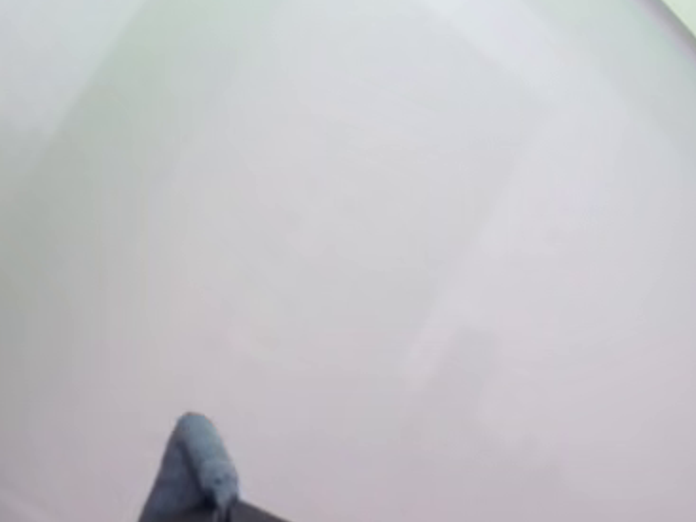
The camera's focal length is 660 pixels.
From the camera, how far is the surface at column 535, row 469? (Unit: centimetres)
Depth: 79.3 cm.
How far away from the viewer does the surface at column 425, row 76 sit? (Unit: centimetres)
The depth is 72.5 cm.
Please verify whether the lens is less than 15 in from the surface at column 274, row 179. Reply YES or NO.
NO
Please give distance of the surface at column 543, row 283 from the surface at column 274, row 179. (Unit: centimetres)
Approximately 34.7 cm.
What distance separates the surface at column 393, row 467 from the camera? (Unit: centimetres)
Close to 73.8 cm.
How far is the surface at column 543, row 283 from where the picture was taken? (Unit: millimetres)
778 mm, roughly.
